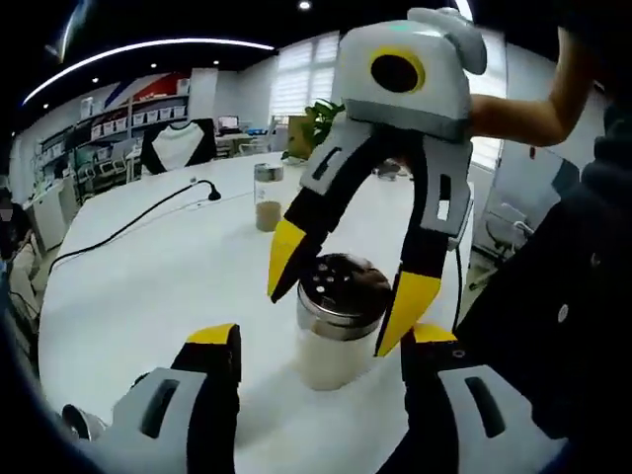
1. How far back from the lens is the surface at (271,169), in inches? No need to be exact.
Somewhere near 13 inches.
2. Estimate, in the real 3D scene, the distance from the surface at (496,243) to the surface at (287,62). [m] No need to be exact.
I get 4.25 metres.
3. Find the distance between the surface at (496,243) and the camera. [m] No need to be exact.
About 1.18 metres from the camera.
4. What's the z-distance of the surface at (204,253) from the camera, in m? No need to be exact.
Close to 0.31 metres.
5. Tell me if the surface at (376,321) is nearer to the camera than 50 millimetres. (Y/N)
N
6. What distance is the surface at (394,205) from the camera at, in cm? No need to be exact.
Depth: 59 centimetres.
